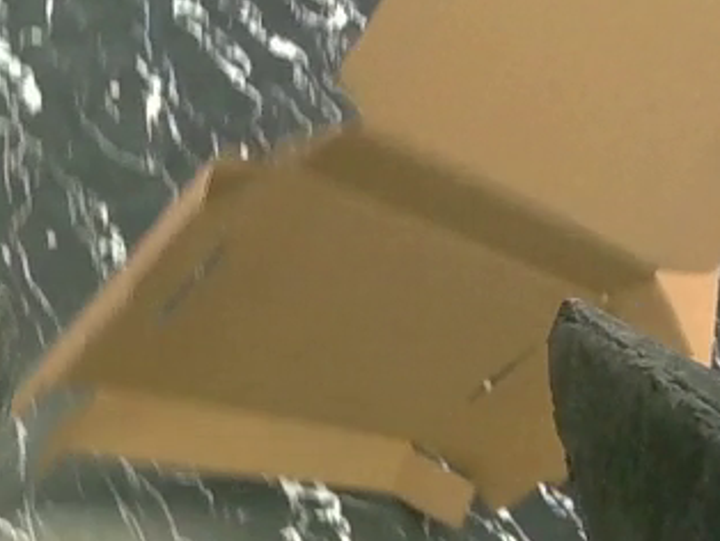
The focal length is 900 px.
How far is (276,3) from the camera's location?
684mm

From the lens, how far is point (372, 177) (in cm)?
31.0

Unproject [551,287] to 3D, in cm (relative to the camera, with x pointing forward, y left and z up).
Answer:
(40.6, -8.4, -0.7)

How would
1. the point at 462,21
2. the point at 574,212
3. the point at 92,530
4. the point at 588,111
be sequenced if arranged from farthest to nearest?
the point at 92,530
the point at 574,212
the point at 588,111
the point at 462,21

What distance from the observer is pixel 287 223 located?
313 mm

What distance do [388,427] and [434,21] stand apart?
22.7cm

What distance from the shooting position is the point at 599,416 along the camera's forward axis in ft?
0.42

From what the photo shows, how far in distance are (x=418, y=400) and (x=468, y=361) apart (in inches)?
1.24

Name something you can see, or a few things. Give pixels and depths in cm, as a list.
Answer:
- paper box [489, 221]: 35.2 cm

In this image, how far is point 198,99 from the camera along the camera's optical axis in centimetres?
57.9

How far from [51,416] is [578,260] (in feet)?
0.81

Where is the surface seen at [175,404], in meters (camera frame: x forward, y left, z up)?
(0.370, 0.076, -0.055)

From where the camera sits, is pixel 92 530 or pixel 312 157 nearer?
pixel 312 157

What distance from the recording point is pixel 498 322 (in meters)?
0.41

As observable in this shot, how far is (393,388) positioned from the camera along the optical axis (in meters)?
0.42

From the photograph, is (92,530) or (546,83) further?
(92,530)

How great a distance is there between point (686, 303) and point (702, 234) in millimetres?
34

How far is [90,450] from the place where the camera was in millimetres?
357
